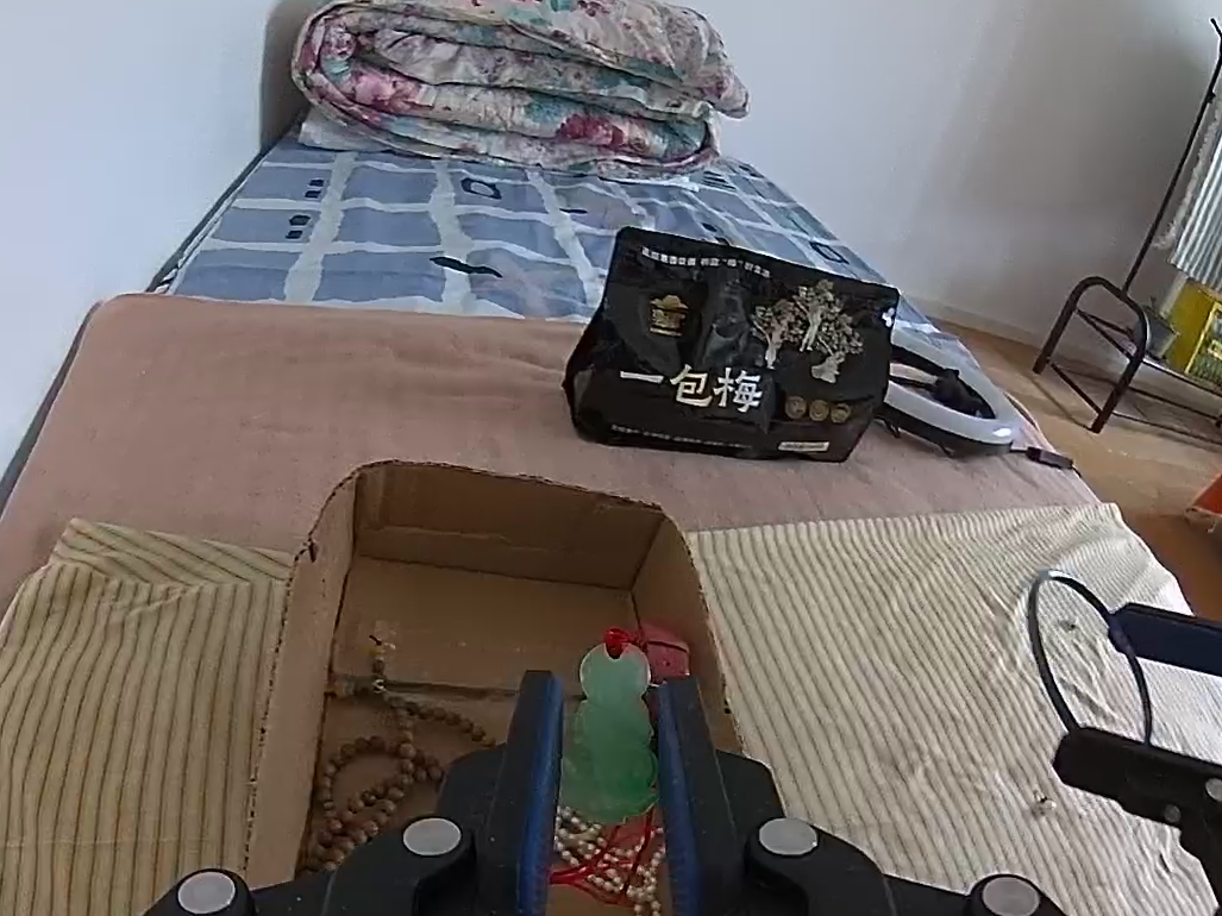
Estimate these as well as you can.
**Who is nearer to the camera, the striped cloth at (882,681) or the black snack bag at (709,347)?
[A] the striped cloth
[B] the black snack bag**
[A]

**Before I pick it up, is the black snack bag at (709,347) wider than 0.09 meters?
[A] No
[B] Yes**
[B]

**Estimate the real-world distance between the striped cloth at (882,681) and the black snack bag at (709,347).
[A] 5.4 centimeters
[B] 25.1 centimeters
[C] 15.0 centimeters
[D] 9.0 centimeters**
[B]

